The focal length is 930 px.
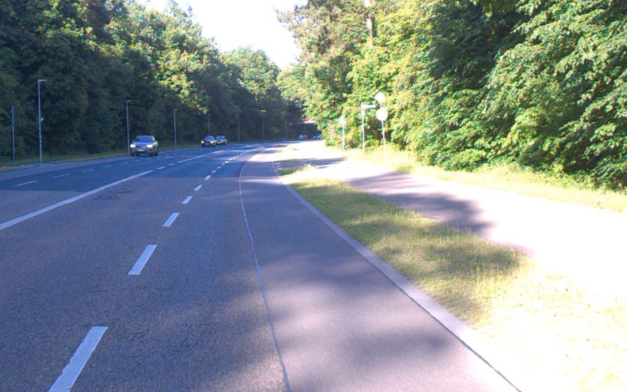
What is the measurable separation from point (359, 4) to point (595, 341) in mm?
67872

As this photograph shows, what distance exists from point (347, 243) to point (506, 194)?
35.5ft

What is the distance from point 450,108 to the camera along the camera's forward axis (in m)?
36.1

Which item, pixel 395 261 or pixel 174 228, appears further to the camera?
pixel 174 228

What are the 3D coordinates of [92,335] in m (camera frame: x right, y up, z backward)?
(-1.77, -1.07, -7.41)

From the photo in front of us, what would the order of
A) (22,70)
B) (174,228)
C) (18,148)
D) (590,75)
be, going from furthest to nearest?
(22,70)
(18,148)
(590,75)
(174,228)

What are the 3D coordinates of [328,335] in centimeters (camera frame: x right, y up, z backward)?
(11, -107, -764)

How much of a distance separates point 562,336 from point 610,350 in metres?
0.57

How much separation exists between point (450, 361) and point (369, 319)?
5.21ft

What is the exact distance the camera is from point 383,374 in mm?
6582

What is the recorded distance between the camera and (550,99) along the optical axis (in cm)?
2782

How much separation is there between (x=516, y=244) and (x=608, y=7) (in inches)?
409

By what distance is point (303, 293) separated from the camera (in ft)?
31.8

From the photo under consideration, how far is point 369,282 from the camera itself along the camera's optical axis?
10.6m

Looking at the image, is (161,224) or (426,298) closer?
(426,298)

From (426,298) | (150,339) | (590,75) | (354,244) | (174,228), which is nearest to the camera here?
(150,339)

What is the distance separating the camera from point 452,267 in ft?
37.9

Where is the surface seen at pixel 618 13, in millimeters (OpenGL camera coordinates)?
(6754, 3871, -21124)

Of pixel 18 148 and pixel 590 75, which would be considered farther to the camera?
pixel 18 148

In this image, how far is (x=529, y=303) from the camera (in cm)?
901

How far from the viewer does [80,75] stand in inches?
2756

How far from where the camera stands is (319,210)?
825 inches

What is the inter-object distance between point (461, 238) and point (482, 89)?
22.1 m
